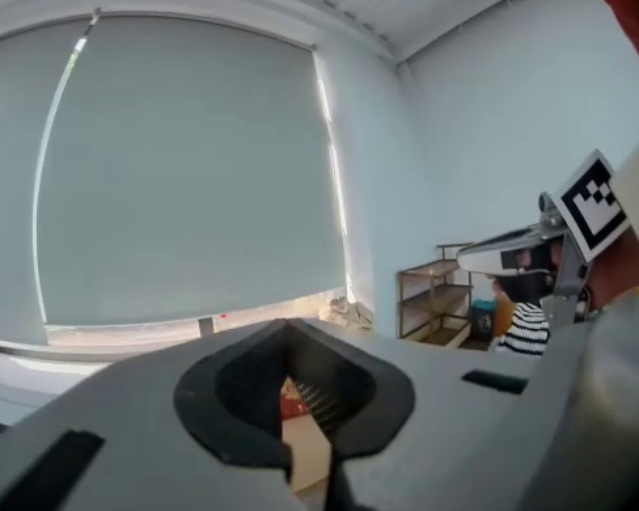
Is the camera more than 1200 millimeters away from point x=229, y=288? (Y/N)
N

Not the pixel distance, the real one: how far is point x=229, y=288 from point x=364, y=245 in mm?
816 millimeters

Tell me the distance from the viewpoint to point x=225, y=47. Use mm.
743 millimeters

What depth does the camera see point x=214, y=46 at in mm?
698 millimeters

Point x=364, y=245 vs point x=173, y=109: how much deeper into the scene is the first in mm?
589 millimeters

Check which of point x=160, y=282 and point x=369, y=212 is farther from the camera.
Point x=369, y=212

